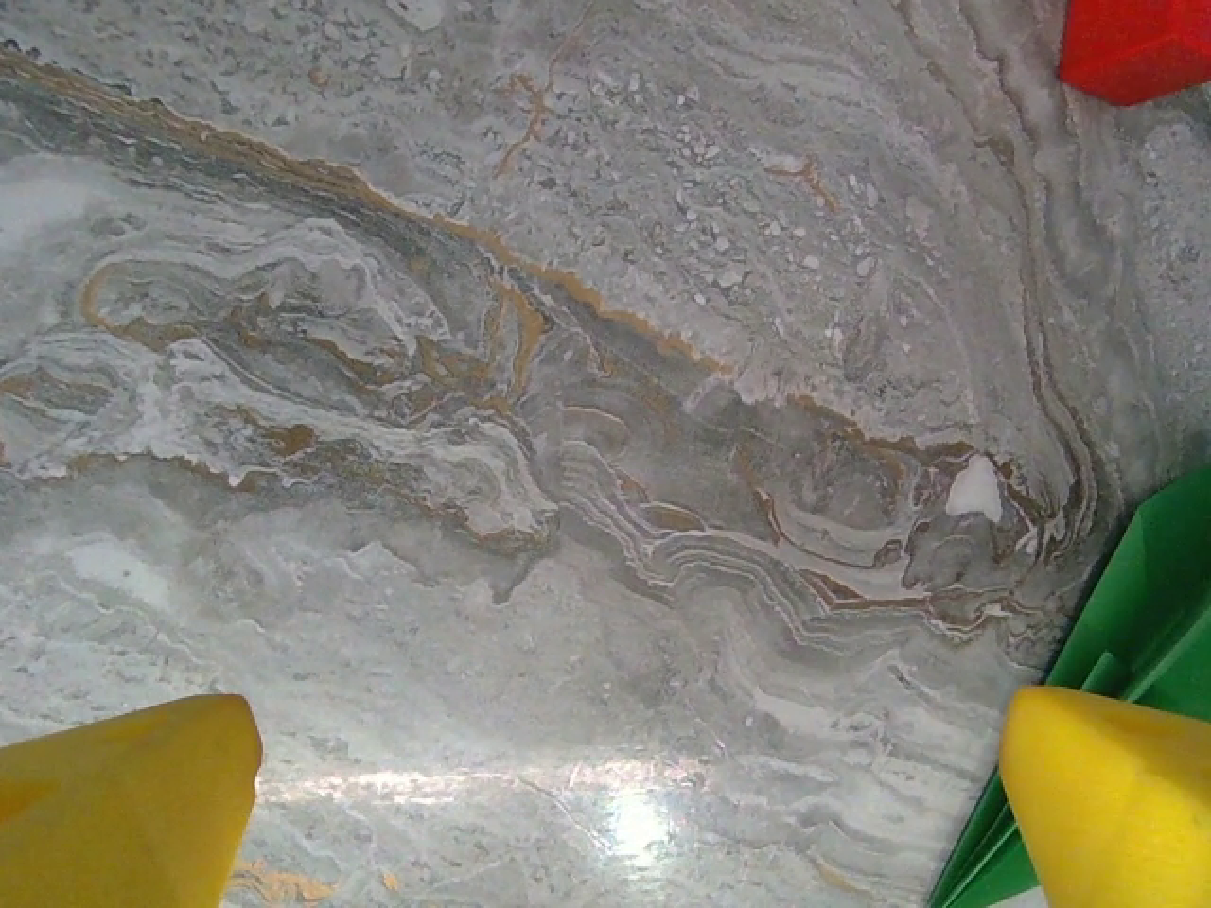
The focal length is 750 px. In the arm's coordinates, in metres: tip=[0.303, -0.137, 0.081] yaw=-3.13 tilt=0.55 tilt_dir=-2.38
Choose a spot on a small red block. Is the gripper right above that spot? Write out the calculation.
Small red block: pixel (1132, 52)
Spot straight below the gripper: (494, 599)
Offset right in the image ≈ 0.157 m
Offset up in the image ≈ 0.126 m
Image right, in the arm's axes = (cos(yaw), sin(yaw)) = (cos(-3.13), sin(-3.13)) = (-1.000, -0.012)
Image up, in the arm's axes = (-sin(yaw), cos(yaw)) = (0.012, -1.000)
Move = offset right × image right + offset up × image up = 0.157 × (-1.000, -0.012) + 0.126 × (0.012, -1.000) = (-0.155, -0.128) m
Goal = tip + move = (0.303, -0.137) + (-0.155, -0.128) = (0.148, -0.265) m
Distance to move = √((-0.155)² + (-0.128)²) = 0.201 m
Lined up (within 0.02 m)? 0.201 ≥ 0.02, so no
